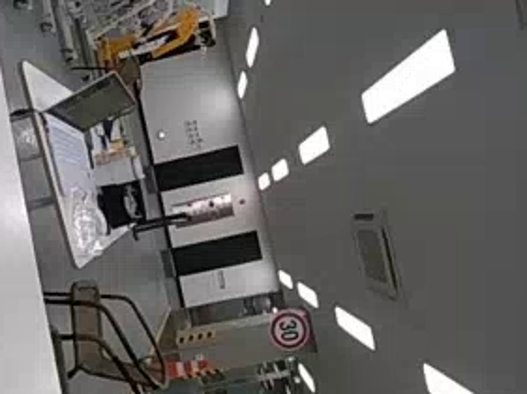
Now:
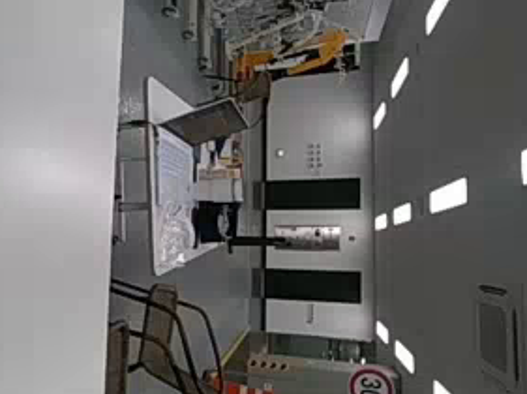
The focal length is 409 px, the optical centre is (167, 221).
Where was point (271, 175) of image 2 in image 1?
[157, 158]
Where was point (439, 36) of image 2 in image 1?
[279, 4]
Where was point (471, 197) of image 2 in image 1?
[332, 143]
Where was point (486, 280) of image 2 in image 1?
[358, 209]
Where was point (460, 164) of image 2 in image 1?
[316, 115]
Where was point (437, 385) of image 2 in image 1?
[338, 310]
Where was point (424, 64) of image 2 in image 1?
[271, 29]
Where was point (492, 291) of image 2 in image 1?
[364, 218]
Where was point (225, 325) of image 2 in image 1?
[149, 310]
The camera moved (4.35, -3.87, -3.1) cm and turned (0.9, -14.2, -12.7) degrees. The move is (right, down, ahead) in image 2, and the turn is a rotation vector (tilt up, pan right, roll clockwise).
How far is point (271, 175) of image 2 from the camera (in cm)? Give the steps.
Same point in image 1: (157, 158)
Lens distortion: small
Without the rotation = (157, 158) rotated by (-0.9, 14.2, 12.7) degrees = (273, 174)
Disparity in x = 273 − 271 = 2 px, too small to triangulate
Depth by eye ≈ 997.3 cm
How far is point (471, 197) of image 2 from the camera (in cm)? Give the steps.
Same point in image 1: (332, 143)
Lens distortion: small
Without the rotation = (332, 143) rotated by (-0.9, 14.2, 12.7) degrees = (480, 194)
Disparity in x = 480 − 471 = 9 px, too small to triangulate
Depth by eye ≈ 405.7 cm
